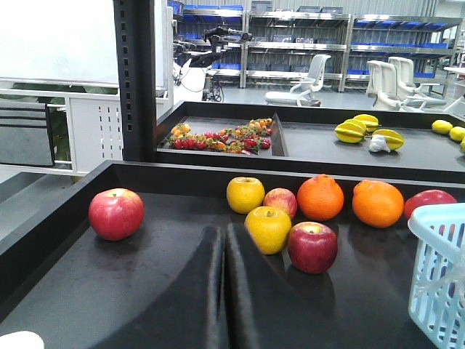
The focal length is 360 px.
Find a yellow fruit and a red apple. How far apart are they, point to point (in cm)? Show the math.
Yellow fruit: pixel (267, 229), depth ≈ 60.7 cm
Red apple: pixel (313, 246), depth ≈ 56.0 cm
Difference across the image ≈ 6.8 cm
Depth difference = 60.7 − 56.0 = 4.7 cm
Distance = √(difference across the image² + depth difference²) = √(6.8² + 4.7²) = 8.3 cm
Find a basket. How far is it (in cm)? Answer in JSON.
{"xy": [439, 276], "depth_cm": 42.3}
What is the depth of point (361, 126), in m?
1.345
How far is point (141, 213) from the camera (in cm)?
65.5
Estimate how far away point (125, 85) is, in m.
0.821
